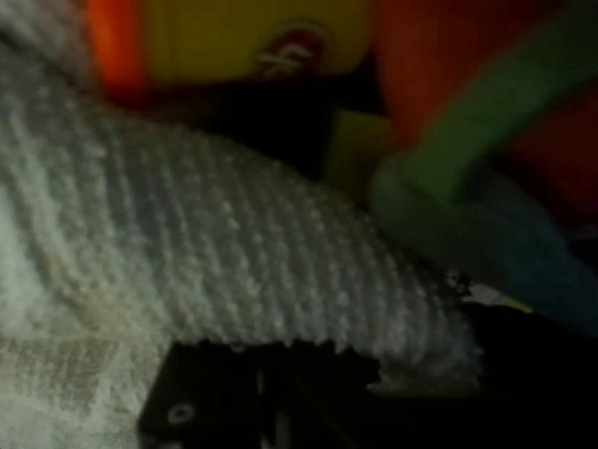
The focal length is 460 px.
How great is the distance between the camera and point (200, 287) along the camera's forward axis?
3.59 inches

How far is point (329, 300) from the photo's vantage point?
96 millimetres

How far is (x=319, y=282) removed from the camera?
9.6 cm

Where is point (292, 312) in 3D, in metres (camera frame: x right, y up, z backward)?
(-0.001, -0.019, -0.096)

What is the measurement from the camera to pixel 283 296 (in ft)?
0.311

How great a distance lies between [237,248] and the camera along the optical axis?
0.302 feet

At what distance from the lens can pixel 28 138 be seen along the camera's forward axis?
0.270 ft

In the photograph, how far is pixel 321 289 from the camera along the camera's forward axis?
0.314 ft

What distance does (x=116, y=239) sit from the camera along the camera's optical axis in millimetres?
86

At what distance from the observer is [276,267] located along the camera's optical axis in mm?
94
